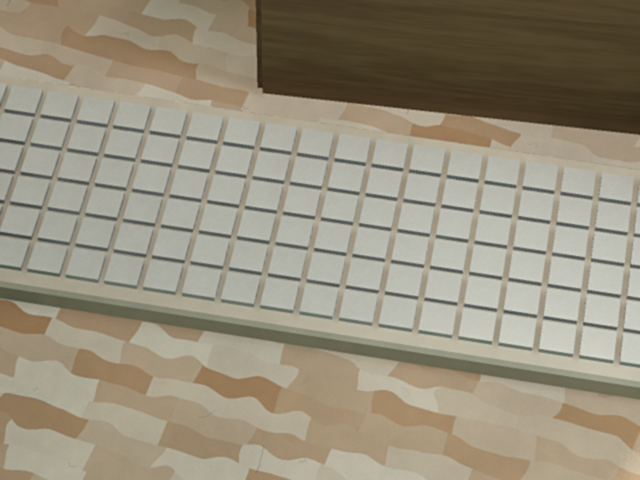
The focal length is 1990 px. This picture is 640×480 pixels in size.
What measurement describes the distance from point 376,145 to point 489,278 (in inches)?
3.78

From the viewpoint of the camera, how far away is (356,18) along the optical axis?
0.988 meters

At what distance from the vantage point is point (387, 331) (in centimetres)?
93.8

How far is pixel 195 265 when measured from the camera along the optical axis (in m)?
0.959

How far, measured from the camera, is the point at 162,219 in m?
0.972

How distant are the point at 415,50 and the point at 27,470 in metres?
0.286

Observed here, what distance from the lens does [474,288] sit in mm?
950

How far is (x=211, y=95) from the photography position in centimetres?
104.3

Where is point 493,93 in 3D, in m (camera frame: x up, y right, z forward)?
(0.075, 0.089, 1.019)

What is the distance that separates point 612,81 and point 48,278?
298mm

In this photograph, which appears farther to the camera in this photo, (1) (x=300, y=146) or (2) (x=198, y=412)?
(1) (x=300, y=146)

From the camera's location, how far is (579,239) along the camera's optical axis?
96.8 cm

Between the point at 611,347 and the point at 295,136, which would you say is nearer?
the point at 611,347

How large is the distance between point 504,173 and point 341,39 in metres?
0.106

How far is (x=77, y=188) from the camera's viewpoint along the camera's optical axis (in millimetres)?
983

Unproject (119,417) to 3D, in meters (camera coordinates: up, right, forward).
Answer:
(-0.083, -0.093, 0.924)

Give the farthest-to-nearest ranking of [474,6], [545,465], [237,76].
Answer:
[237,76] > [474,6] > [545,465]
